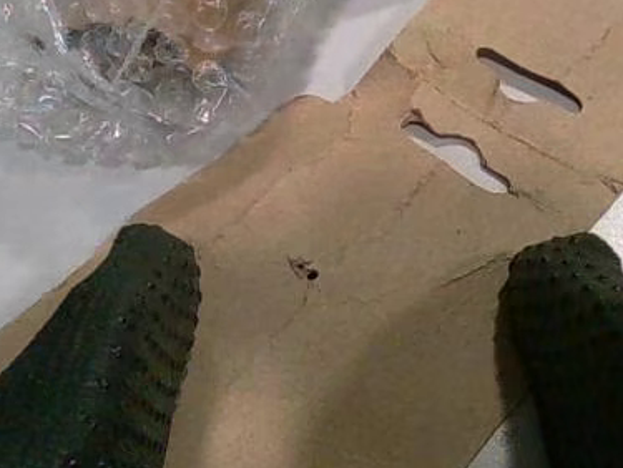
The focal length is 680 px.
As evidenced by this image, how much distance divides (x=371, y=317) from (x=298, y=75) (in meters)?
0.060

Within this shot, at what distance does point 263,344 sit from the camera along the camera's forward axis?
0.102 meters

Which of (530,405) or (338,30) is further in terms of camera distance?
(338,30)

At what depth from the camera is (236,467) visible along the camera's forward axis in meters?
0.092

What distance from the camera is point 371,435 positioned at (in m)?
0.095

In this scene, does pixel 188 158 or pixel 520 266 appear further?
pixel 188 158

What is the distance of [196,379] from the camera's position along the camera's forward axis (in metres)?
0.100

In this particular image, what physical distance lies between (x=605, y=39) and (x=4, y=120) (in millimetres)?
122

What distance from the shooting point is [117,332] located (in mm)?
70

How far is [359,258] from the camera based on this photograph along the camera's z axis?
0.111 m

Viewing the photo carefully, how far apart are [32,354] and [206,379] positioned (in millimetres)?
34

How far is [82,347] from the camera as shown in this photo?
0.068 m

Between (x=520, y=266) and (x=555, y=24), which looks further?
(x=555, y=24)

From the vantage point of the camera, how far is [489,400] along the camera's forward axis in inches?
3.82

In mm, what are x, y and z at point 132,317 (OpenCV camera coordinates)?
(-20, 9, 74)

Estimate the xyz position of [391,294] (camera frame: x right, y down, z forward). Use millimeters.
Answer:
(12, 9, 107)

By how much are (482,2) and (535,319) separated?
78 millimetres

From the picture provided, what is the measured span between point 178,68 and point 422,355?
0.204ft

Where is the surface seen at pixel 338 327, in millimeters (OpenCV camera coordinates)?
(4, 14, 104)

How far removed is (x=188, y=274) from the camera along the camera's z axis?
99 millimetres

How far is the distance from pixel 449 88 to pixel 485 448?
0.224ft
